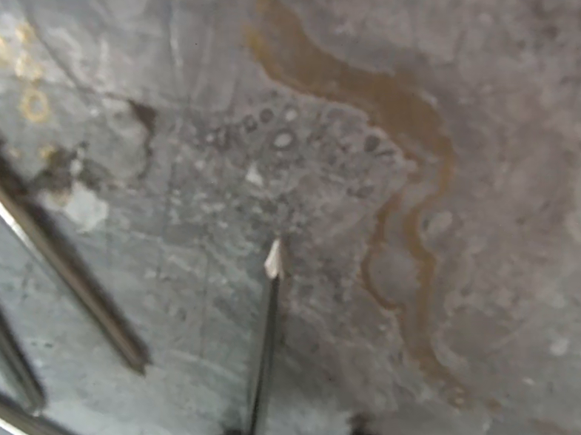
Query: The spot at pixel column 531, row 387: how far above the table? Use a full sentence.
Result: The spot at pixel column 531, row 387 is 0 centimetres above the table.
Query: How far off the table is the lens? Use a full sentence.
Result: The camera is 6 centimetres above the table.
